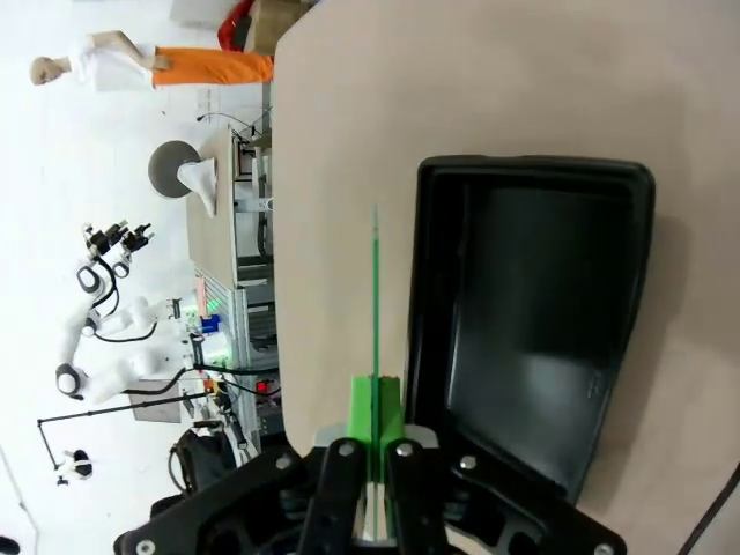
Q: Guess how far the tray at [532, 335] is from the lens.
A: Roughly 21.5 centimeters from the viewpoint.
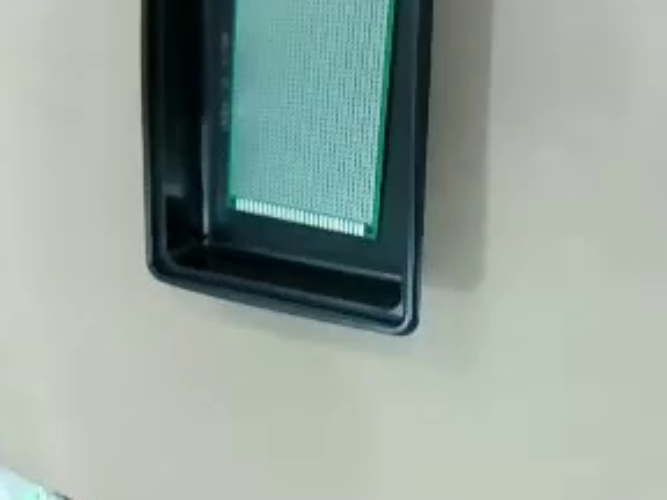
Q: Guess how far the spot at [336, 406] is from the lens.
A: Roughly 37.8 centimeters from the viewpoint.
